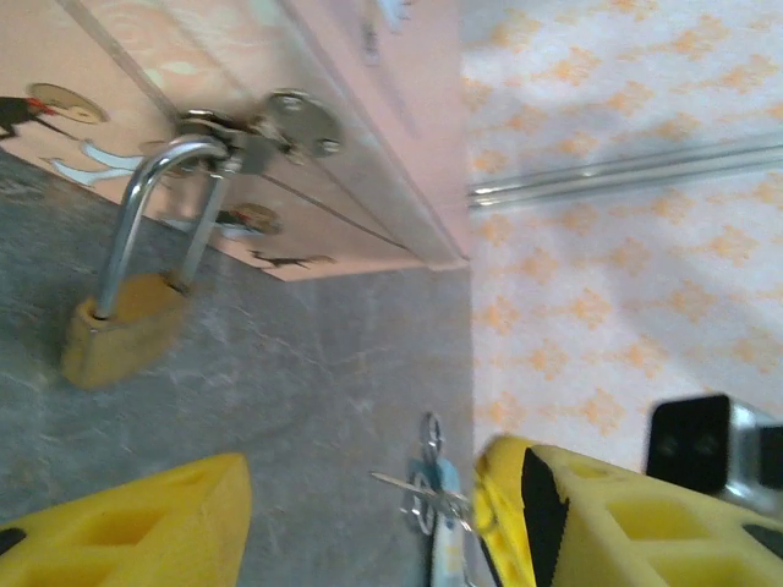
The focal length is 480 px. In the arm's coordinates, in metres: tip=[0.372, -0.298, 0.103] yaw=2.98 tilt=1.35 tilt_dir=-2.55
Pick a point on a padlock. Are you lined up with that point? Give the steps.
Padlock: at (122, 330)
Going straight down, the gripper lands at: (64, 466)
Error right in the image ≈ -0.009 m (measured parallel to the ground, though from here the point appears right of the landing spot)
Error up in the image ≈ 0.031 m
Image right, in the arm's axes = (cos(yaw), sin(yaw)) = (cos(2.98), sin(2.98)) = (-0.987, 0.161)
Image up, in the arm's axes = (-sin(yaw), cos(yaw)) = (-0.161, -0.987)
Move = error right × image right + error up × image up = -0.009 × (-0.987, 0.161) + 0.031 × (-0.161, -0.987) = (0.004, -0.032) m
Target = tip + move = (0.372, -0.298) + (0.004, -0.032) = (0.376, -0.330) m
Length of the move = √(0.004² + (-0.032)²) = 0.032 m
Lined up (within 0.02 m)? 0.032 ≥ 0.02, so no
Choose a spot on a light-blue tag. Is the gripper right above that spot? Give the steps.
Light-blue tag: at (441, 520)
Going straight down, the gripper lands at: (64, 466)
Error right in the image ≈ 0.318 m
Error up in the image ≈ -0.060 m
Image right, in the arm's axes = (cos(yaw), sin(yaw)) = (cos(2.98), sin(2.98)) = (-0.987, 0.161)
Image up, in the arm's axes = (-sin(yaw), cos(yaw)) = (-0.161, -0.987)
Move = error right × image right + error up × image up = 0.318 × (-0.987, 0.161) + (-0.060) × (-0.161, -0.987) = (-0.304, 0.110) m
Target = tip + move = (0.372, -0.298) + (-0.304, 0.110) = (0.068, -0.188) m
Length of the move = √((-0.304)² + 0.110²) = 0.323 m
Lined up (within 0.02 m)? 0.323 ≥ 0.02, so no
